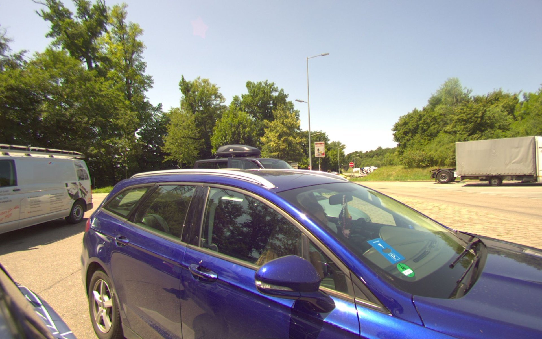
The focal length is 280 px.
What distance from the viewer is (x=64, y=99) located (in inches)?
1111

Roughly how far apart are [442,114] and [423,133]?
6.46 m

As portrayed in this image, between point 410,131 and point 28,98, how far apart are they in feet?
162

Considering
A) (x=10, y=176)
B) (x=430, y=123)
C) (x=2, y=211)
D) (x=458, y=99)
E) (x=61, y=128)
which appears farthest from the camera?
(x=430, y=123)

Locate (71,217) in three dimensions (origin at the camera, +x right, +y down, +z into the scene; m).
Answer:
(-5.77, 1.40, 8.32)

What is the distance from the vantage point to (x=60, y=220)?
317 inches

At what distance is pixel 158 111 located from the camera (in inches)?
1703

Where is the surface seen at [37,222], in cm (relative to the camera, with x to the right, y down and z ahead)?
(-558, 127, 685)

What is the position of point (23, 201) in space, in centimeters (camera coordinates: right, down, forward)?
(-550, 72, 636)

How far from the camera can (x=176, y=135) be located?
30893 mm

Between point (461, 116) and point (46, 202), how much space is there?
4374cm

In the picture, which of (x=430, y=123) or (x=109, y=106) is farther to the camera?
(x=430, y=123)

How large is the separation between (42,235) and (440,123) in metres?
53.0

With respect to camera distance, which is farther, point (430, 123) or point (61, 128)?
point (430, 123)

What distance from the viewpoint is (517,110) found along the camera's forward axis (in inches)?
1458

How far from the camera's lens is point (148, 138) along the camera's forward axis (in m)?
37.4

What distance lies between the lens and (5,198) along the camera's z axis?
19.5 ft

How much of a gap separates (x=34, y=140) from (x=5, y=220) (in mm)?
23769

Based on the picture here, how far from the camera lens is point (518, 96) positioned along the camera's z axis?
39416 mm

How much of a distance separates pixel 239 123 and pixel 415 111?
3154 cm

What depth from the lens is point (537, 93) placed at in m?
36.3

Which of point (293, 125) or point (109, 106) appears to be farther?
point (109, 106)

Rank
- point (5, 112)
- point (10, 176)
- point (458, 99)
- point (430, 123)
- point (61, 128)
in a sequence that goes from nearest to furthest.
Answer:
point (10, 176) < point (5, 112) < point (61, 128) < point (458, 99) < point (430, 123)
